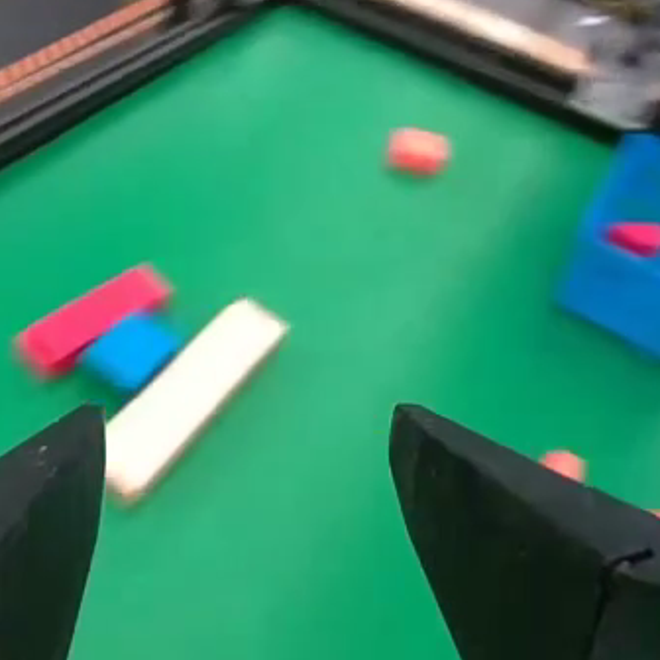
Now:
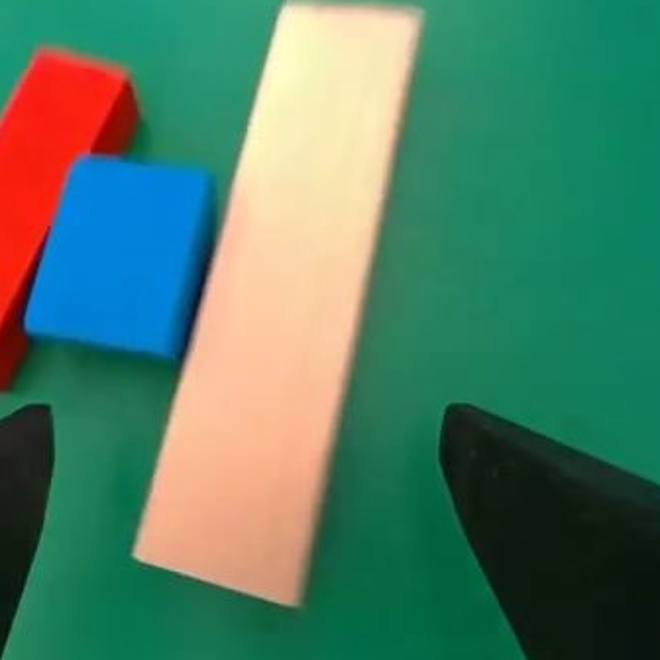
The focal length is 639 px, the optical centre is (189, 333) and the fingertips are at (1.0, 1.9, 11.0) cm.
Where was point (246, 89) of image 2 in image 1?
[211, 318]
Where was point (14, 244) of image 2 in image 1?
[89, 328]
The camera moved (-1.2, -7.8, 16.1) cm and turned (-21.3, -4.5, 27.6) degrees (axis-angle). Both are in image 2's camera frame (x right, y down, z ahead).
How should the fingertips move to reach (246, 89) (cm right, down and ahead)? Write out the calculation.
In image 1: (211, 318)
Lens distortion: small
Corrected for the turn = (211, 318) rotated by (21.3, 4.5, -27.6) degrees = (193, 53)
Shift in x = 193 - 246 = -53 px
Pixels from centre = 193 - 189 = 4 px
Depth = (focal length * move right - pixels from centre * move ahead) / shift = (639 * (-1.2) - 4 * 16.1) / (-53) = (-766.8 - 64.4) / (-53) = -831.2 / (-53) = 15.7 cm
Right of the camera = (x - centre x) * depth / focal length = (246 - 189) * 15.7 / 639 = 1.4 cm
Down from the camera = (y - centre y) * depth / focal length = (89 - 333) * 15.7 / 639 = -6.0 cm
Offset = (right, down, depth) - fingertips = (1.4, -6.0, 15.7) - (1.0, 1.9, 11.0) = (0.4, -7.9, 4.7) cm
Would the fingertips close on that exact spot? no
